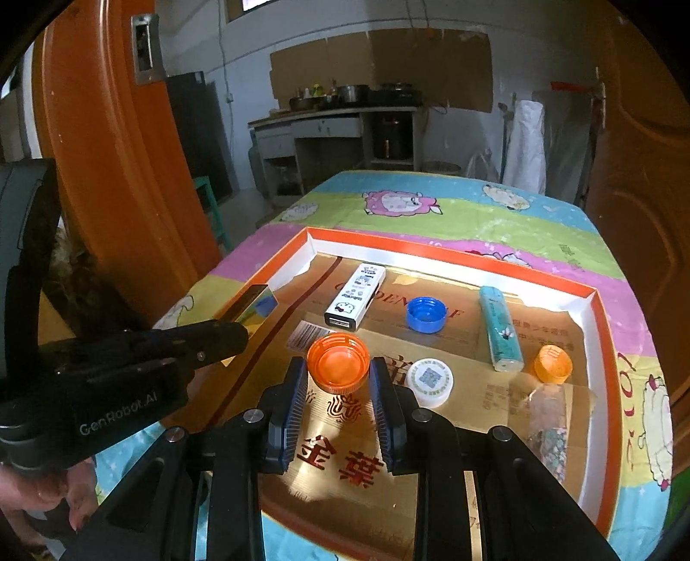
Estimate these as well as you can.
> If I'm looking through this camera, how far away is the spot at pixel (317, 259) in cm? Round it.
29 centimeters.
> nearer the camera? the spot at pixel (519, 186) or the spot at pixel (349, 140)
The spot at pixel (519, 186).
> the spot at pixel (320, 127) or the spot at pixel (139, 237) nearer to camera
The spot at pixel (139, 237).
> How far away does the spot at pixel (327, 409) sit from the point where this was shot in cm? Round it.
16 centimeters.
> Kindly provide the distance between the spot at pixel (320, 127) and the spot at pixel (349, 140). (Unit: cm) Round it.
21 centimeters.
